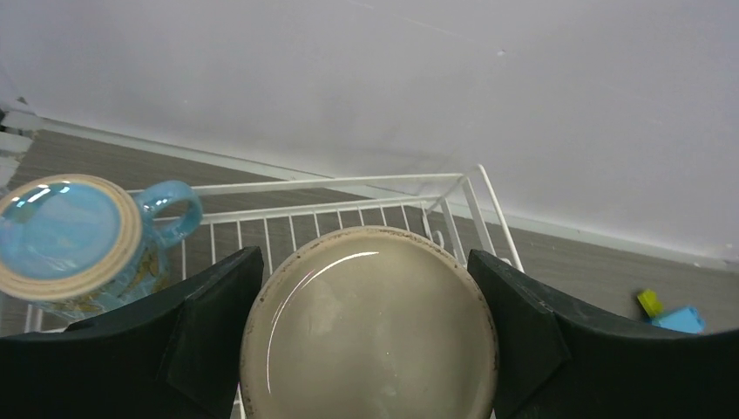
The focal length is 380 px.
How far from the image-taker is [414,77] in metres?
0.34

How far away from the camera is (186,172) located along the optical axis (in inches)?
17.07

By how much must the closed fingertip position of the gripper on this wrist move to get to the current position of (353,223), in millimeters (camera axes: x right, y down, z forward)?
(-15, -4, 282)

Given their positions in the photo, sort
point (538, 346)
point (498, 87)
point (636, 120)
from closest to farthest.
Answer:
point (538, 346)
point (498, 87)
point (636, 120)

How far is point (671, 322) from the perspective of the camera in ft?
1.65

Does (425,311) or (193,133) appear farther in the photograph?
(193,133)

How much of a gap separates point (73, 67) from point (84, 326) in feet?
1.29

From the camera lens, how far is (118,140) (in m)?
0.43

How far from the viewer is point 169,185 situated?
0.28 meters

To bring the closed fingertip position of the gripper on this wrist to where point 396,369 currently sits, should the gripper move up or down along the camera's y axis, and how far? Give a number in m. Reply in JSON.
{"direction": "down", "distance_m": 0.024}

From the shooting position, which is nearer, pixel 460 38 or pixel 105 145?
pixel 460 38

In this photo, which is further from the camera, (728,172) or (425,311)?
(728,172)

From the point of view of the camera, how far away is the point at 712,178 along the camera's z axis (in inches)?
17.96

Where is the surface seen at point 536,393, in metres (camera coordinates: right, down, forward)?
(0.039, 0.043, 0.087)

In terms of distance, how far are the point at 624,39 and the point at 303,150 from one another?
0.33 meters

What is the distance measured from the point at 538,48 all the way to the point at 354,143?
210 millimetres

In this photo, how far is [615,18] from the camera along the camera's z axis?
28.3 centimetres

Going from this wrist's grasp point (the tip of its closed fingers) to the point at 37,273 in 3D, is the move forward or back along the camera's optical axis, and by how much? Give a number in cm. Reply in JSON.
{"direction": "forward", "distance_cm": 6.7}

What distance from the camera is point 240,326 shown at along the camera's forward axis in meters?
0.12

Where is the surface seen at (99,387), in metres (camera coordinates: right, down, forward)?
(-0.044, 0.029, 0.060)

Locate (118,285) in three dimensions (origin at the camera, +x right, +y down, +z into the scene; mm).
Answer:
(-162, 48, 241)

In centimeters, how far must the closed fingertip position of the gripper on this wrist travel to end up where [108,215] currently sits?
18.9

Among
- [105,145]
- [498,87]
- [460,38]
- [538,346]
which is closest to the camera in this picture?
[538,346]

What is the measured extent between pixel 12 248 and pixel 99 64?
8.38 inches

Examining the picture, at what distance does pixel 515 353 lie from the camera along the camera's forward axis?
9.9cm

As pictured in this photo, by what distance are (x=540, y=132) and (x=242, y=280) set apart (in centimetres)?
37.4

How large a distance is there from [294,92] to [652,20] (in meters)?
0.30
